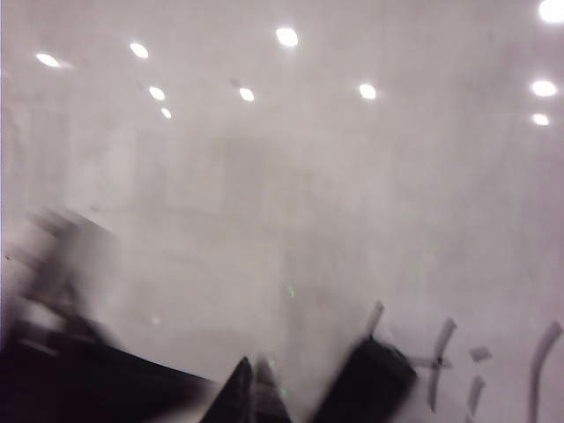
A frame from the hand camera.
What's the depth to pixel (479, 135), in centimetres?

28.1 cm

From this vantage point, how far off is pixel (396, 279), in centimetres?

31.6 cm

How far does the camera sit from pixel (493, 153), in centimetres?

27.7 cm

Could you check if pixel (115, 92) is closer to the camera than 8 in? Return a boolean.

False

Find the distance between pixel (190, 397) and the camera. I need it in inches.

9.0 in

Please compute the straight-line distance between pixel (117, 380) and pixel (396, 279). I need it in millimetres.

206 mm

